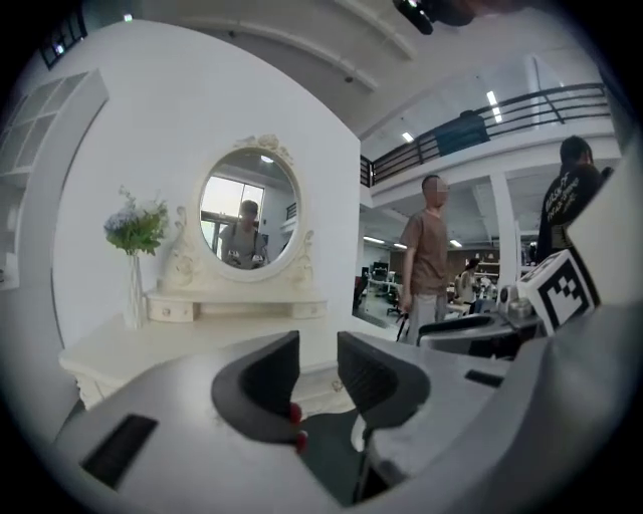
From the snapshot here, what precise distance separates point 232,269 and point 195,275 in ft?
0.49

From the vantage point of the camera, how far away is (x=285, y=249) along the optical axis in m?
0.69

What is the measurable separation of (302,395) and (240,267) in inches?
20.07

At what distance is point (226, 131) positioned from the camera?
1.663 feet

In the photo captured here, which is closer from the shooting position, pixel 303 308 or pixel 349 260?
pixel 303 308

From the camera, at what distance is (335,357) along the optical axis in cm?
34.4

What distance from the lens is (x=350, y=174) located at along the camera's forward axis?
0.94 metres

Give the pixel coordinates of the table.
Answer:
[151,347]

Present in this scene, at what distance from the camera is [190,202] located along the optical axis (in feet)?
1.51

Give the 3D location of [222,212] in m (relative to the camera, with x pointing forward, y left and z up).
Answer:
(0.554, 0.407, 0.184)

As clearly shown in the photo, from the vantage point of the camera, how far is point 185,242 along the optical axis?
461 millimetres

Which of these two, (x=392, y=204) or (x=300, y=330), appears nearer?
(x=300, y=330)

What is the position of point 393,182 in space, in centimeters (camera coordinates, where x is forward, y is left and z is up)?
(254.7, -138.2, 141.5)

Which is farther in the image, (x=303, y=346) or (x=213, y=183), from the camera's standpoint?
(x=213, y=183)

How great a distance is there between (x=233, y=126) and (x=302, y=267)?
2.509 feet

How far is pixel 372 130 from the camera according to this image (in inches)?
126.12

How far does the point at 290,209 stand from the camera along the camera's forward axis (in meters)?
0.72

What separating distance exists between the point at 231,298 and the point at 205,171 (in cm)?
52.1
